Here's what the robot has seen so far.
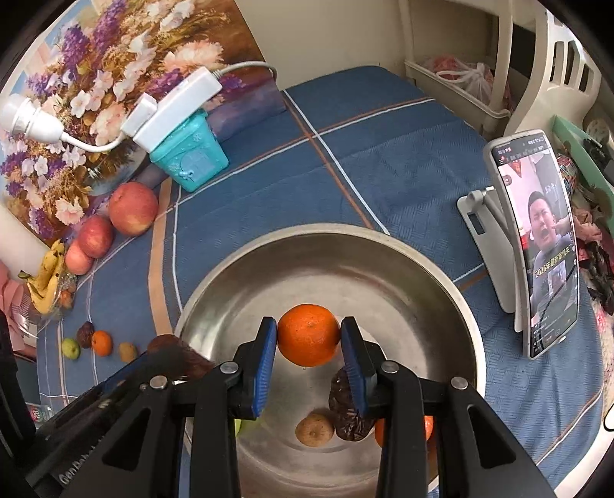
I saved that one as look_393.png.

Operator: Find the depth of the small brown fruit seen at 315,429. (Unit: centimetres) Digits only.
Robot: 12.8
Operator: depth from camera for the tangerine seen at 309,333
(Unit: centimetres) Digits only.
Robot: 11.9
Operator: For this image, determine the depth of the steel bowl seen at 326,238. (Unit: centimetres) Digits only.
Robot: 16.9
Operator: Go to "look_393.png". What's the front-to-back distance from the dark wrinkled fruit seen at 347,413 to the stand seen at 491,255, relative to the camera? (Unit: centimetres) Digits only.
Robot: 2.9
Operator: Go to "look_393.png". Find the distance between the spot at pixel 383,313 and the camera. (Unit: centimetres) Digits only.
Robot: 16.4
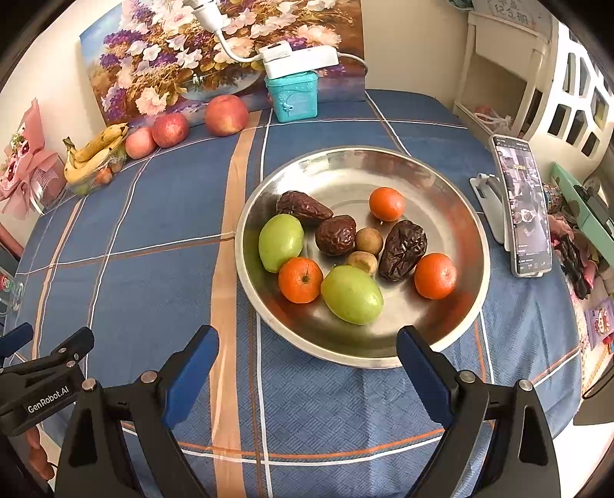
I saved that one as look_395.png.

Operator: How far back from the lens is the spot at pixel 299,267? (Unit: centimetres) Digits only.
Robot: 18.2
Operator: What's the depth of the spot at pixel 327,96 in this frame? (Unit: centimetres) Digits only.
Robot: 37.4
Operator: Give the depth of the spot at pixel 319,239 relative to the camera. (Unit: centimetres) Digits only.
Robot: 20.3
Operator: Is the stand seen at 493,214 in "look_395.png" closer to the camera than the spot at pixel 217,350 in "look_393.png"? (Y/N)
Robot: N
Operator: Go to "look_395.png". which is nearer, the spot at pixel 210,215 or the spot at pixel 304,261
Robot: spot at pixel 304,261
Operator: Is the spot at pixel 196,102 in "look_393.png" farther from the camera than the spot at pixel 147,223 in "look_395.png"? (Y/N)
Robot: N
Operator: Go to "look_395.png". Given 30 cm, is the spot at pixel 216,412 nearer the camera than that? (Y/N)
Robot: Y
